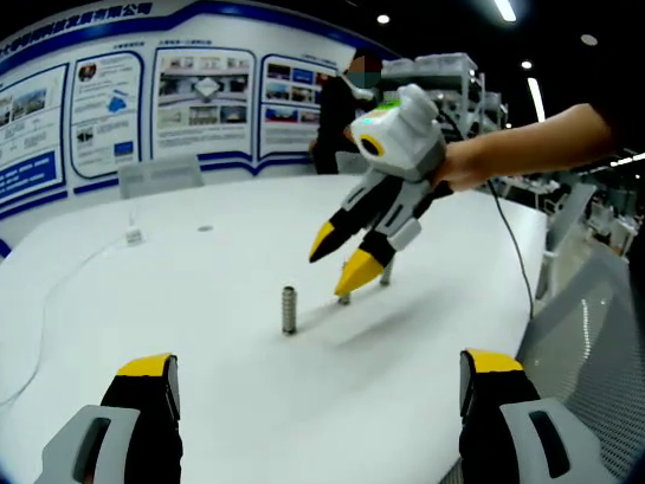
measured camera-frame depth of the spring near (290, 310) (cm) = 25
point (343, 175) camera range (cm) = 143
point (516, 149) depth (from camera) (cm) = 19
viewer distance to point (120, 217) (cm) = 60
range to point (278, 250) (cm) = 46
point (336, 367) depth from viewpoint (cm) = 22
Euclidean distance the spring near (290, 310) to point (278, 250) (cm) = 22
